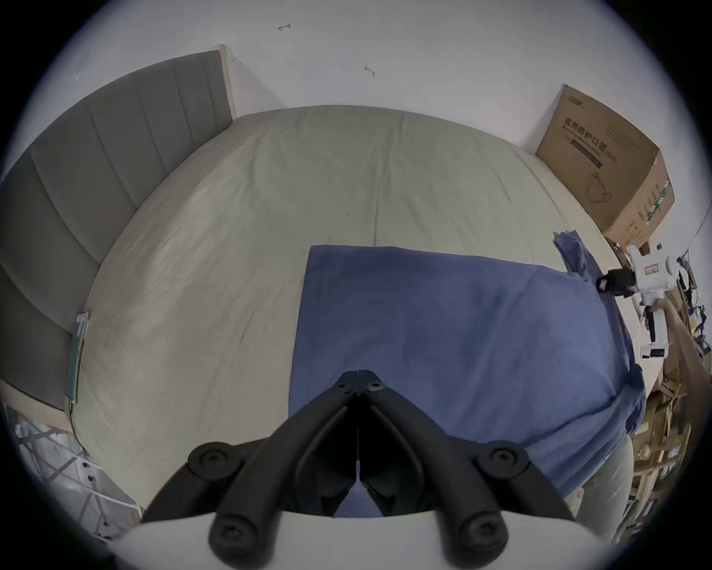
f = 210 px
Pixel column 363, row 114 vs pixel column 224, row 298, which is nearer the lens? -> Pixel column 224, row 298.
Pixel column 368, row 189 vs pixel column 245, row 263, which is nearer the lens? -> Pixel column 245, row 263.
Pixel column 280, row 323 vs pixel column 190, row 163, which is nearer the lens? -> Pixel column 280, row 323.
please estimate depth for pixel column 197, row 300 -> 196 millimeters.
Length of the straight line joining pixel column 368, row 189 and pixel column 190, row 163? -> 513 millimeters.
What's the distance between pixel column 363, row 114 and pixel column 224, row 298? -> 724 millimeters.
